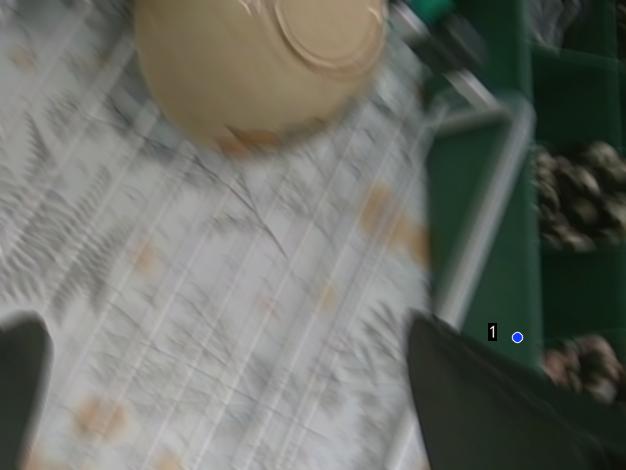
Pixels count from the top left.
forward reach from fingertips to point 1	10.6 cm
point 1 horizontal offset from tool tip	Right: 15.9 cm
